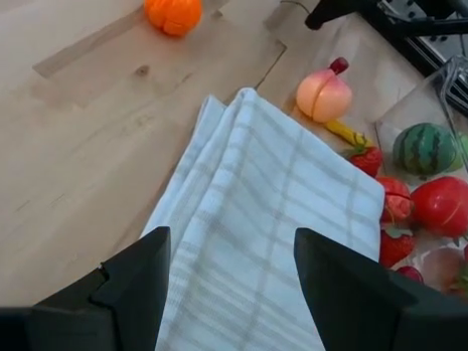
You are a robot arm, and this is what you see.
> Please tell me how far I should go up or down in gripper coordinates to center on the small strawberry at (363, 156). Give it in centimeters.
3.1 cm down
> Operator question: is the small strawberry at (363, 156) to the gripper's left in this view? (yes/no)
no
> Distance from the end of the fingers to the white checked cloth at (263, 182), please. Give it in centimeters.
12.9 cm
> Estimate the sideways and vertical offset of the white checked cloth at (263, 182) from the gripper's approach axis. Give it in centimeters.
3.2 cm to the right / 2.3 cm down
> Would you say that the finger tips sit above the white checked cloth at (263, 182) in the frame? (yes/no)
no
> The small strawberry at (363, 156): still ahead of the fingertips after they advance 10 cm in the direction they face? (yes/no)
yes
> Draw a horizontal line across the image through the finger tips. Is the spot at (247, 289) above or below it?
below
